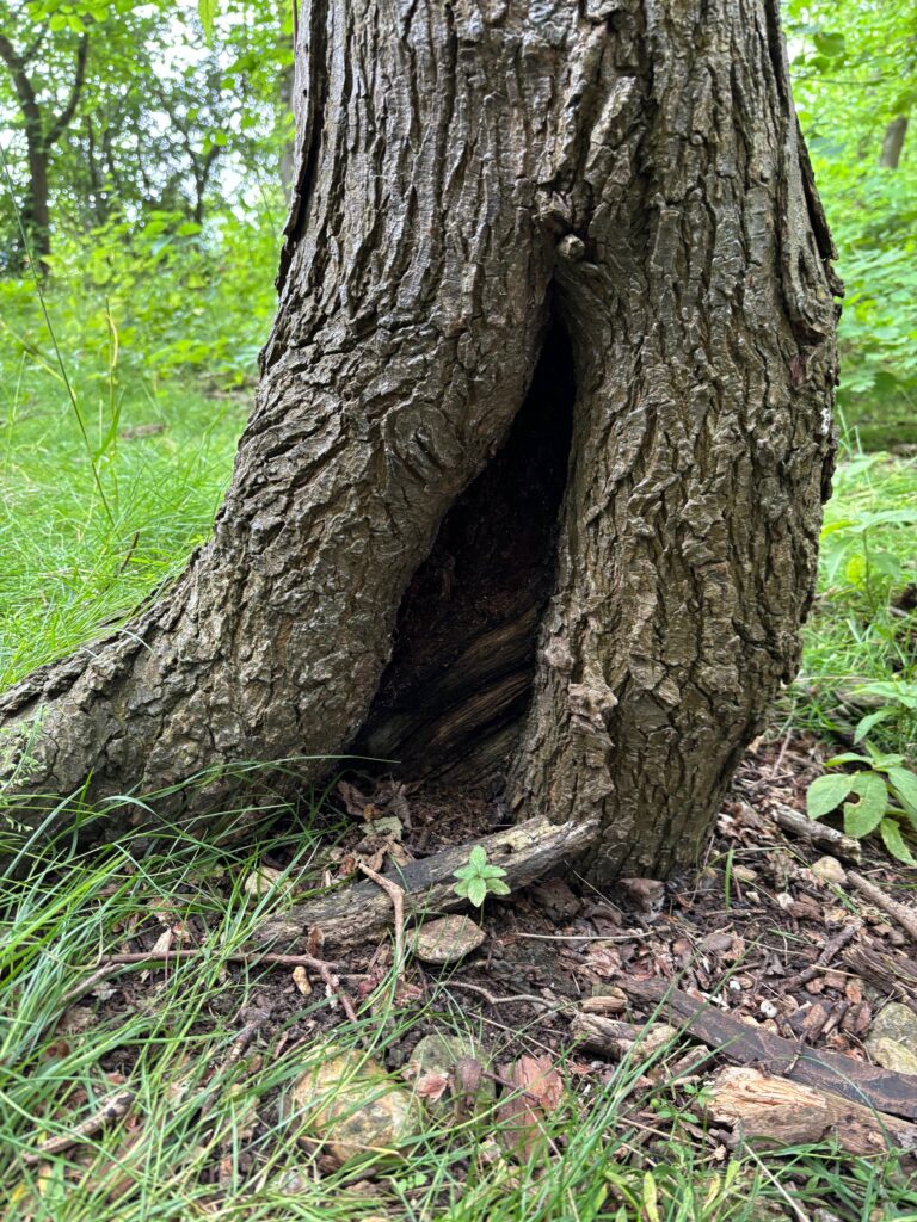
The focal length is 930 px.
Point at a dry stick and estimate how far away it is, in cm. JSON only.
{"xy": [431, 883], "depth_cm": 68.9}
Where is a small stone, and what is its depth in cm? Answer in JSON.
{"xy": [355, 1108], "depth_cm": 55.6}
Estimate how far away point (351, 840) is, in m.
0.737
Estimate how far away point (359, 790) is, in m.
0.780
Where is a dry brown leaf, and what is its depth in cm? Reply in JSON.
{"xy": [529, 1102], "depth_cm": 58.2}
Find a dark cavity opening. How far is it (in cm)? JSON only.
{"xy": [479, 600], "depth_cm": 77.8}
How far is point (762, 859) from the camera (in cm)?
80.2
